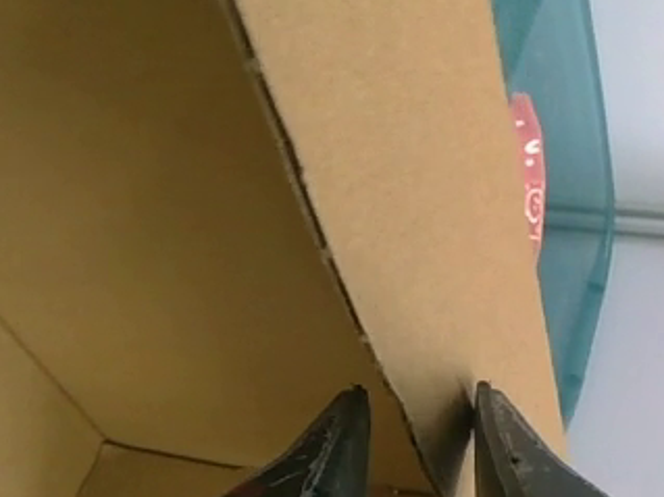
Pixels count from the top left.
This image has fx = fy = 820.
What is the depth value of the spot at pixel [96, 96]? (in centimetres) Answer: That's 18.1cm.
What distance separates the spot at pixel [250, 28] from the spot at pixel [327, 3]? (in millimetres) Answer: Best guess: 14mm.
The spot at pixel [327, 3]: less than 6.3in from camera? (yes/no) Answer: Yes.
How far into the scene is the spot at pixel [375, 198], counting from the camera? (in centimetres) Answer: I'd say 11.3cm.
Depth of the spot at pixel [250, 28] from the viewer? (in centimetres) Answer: 9.0cm or so.
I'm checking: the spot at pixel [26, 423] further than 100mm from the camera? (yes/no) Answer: Yes.
